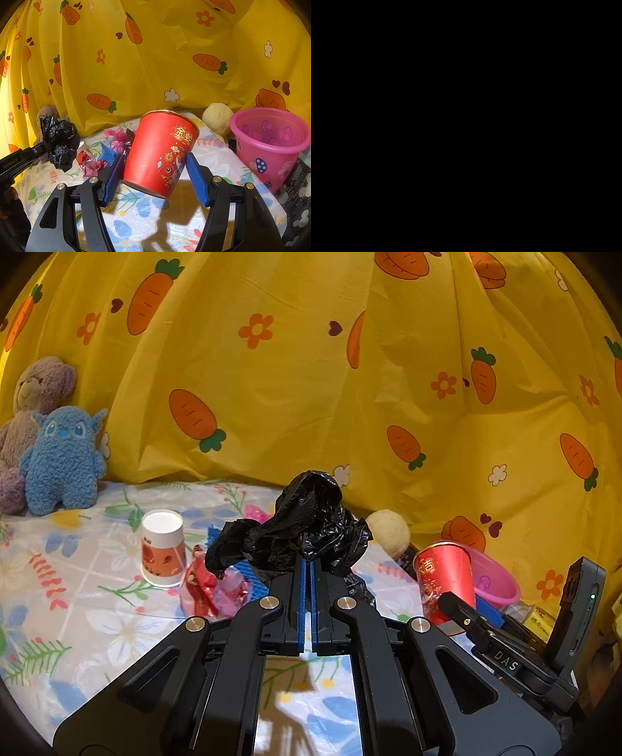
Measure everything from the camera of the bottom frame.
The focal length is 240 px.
**Depth of the surface at x=385, y=384 from the viewer? Tell me briefly.**
55.2 cm, roughly.

**Could you estimate how far the surface at x=433, y=595 is from the camera? Tell me briefly.**
About 18.8 cm from the camera.

**Find which of the surface at x=380, y=609 and the surface at x=496, y=390 lies farther from the camera. Tell me briefly.**
Probably the surface at x=496, y=390.

**What's the spatial distance between the surface at x=279, y=582 and the surface at x=122, y=545? Tell me briefly.**
Close to 32.2 cm.

**Is the surface at x=122, y=545 nearer the camera than the surface at x=279, y=582, or is it the reverse? Answer in a sentence.**
The surface at x=279, y=582 sits closer.

